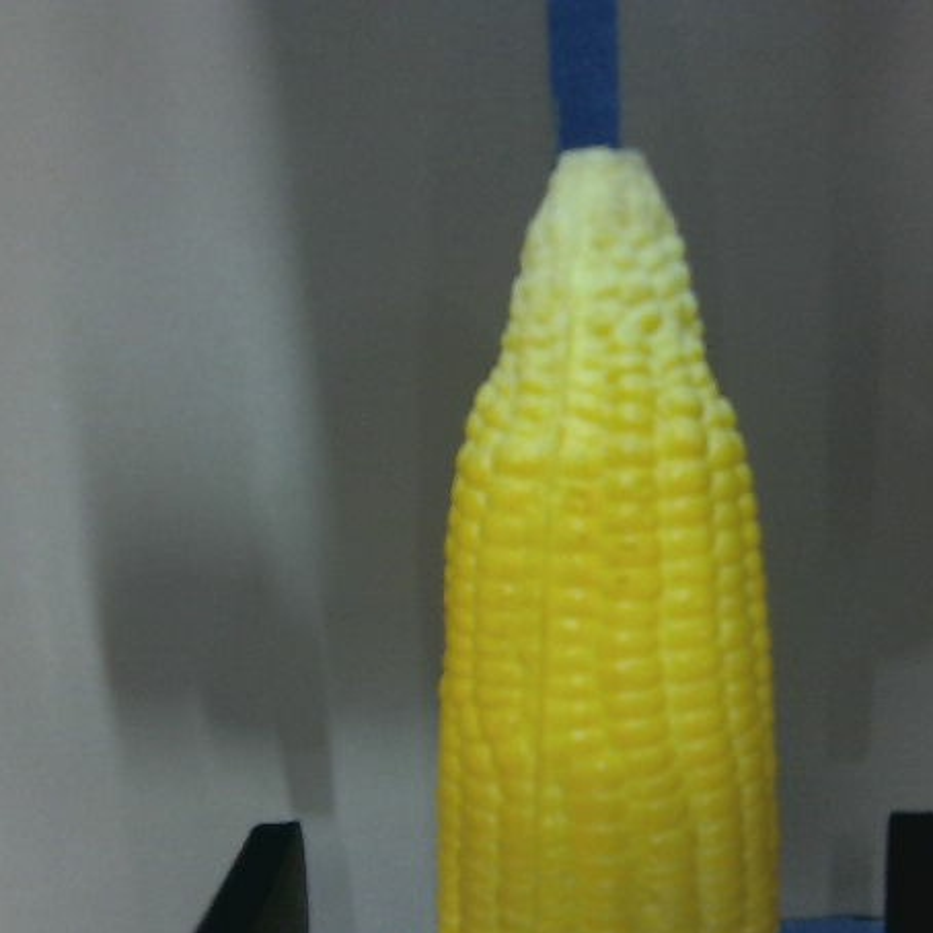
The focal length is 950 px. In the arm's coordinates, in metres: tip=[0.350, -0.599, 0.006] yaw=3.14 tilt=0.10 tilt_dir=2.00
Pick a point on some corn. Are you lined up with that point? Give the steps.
Corn: pixel (613, 827)
Spot straight below the gripper: (581, 803)
Error right in the picture ≈ -0.001 m
Error up in the picture ≈ 0.025 m (as if seen from straight overhead; perspective puts the point's pixel below the landing spot)
Picture right, in the arm's axes = (cos(yaw), sin(yaw)) = (cos(3.14), sin(3.14)) = (-1.000, 0.002)
Picture up, in the arm's axes = (-sin(yaw), cos(yaw)) = (-0.002, -1.000)
Move = error right × picture right + error up × picture up = -0.001 × (-1.000, 0.002) + 0.025 × (-0.002, -1.000) = (0.001, -0.025) m
New position = tip + move = (0.350, -0.599) + (0.001, -0.025) = (0.351, -0.624) m
Length of the move = √(0.001² + (-0.025)²) = 0.025 m
Lined up (within 0.02 m)? 0.025 ≥ 0.02, so no
